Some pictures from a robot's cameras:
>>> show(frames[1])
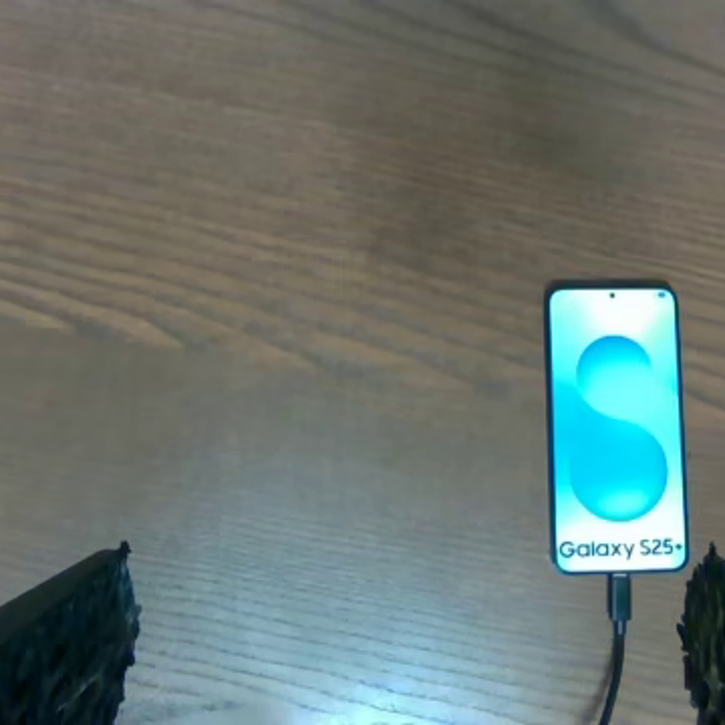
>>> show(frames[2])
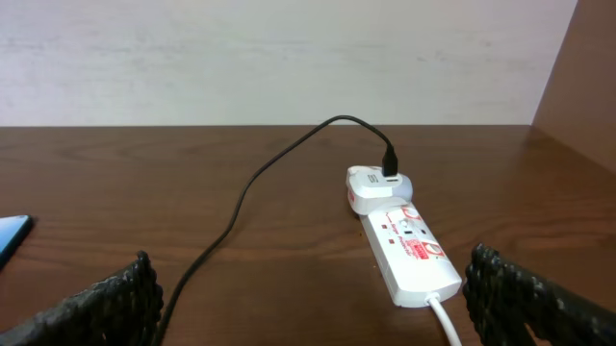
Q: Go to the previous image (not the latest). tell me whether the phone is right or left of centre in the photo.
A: right
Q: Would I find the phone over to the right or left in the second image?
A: left
